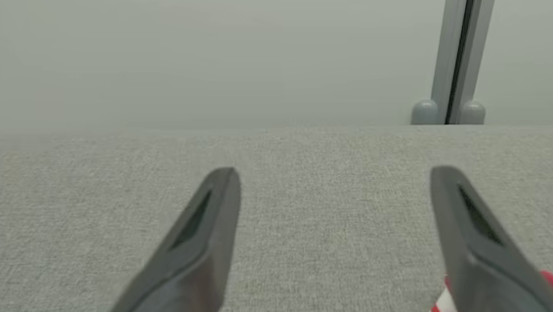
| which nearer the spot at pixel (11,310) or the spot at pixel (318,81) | The spot at pixel (11,310) |
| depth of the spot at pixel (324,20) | 66.0 cm |
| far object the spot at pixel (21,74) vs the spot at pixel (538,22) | The spot at pixel (21,74) |
